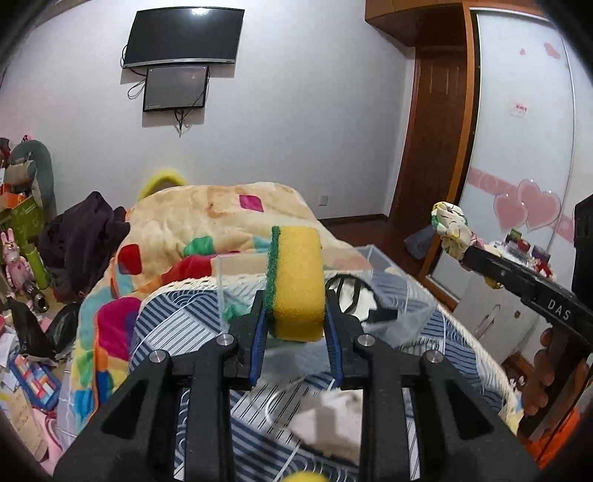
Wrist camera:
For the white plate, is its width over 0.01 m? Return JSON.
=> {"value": null}
How wide is the yellow sponge, so I know how far to open the claw? Measure in m. Return JSON.
=> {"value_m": 0.028}
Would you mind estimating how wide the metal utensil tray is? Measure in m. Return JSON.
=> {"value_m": null}
